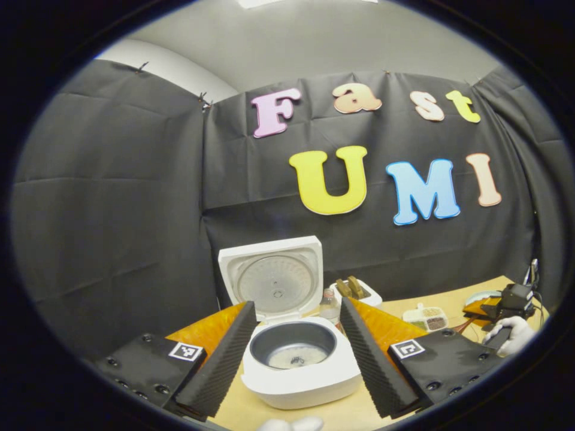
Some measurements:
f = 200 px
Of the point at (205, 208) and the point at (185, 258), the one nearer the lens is the point at (185, 258).
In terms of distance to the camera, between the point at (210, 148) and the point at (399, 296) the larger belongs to the point at (210, 148).
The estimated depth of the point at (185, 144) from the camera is 93.8 centimeters.
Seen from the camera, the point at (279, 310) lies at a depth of 48.9 centimeters.
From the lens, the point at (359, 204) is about 80.8 centimeters away.
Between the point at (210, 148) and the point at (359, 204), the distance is 92.8 centimeters.
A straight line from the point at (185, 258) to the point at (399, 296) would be 109.7 centimeters long.
